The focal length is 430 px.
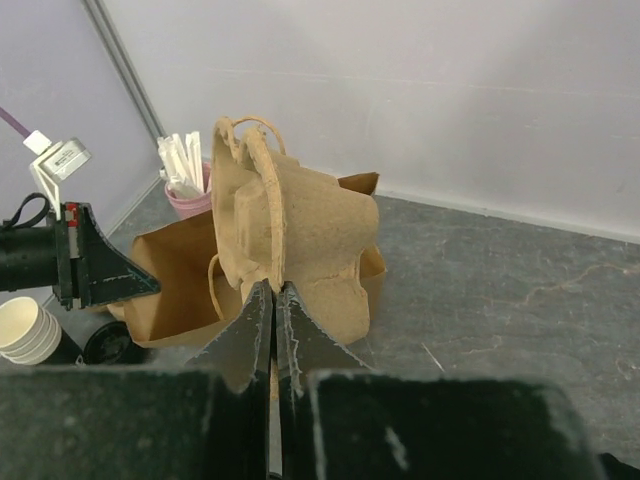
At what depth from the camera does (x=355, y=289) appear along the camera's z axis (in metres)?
0.17

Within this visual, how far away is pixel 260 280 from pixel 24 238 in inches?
12.52

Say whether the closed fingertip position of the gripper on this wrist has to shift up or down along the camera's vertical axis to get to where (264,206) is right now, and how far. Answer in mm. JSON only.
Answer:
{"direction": "up", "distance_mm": 28}

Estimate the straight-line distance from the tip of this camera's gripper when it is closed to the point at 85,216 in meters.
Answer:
0.31

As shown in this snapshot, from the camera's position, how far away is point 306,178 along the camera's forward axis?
14.4cm

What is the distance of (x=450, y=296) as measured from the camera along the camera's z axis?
2.352ft

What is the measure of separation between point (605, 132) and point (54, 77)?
96.9 centimetres

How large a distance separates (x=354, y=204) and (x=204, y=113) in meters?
0.91

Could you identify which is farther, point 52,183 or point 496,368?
point 496,368

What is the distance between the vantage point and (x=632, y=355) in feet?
2.04

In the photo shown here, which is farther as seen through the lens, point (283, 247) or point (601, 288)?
point (601, 288)

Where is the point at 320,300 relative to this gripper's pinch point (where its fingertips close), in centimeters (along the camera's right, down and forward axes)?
(1.6, 0.4, 0.6)

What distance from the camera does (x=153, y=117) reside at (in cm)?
104.8

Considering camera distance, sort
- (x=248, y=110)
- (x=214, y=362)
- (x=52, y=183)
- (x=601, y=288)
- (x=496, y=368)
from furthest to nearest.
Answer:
(x=248, y=110), (x=601, y=288), (x=496, y=368), (x=52, y=183), (x=214, y=362)

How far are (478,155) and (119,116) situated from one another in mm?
786

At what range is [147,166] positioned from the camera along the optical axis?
1.09 m

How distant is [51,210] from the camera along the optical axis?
14.94 inches

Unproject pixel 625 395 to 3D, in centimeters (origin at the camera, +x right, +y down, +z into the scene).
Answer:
(39.1, 20.0, 59.0)

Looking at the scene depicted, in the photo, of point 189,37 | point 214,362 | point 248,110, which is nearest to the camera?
point 214,362

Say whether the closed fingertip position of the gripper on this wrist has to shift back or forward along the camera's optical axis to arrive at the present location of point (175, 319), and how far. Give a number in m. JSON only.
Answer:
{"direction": "forward", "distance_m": 0.317}

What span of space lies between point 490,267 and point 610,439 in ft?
0.92

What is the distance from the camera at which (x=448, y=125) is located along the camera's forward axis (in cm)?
75.5

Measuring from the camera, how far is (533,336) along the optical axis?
65.6cm

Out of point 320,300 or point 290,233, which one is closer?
point 290,233

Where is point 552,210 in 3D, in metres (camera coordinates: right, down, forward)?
(0.402, -0.051, 0.789)

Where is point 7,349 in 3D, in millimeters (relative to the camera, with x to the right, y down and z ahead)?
(-450, 158, 580)

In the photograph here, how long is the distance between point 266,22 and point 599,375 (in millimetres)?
742
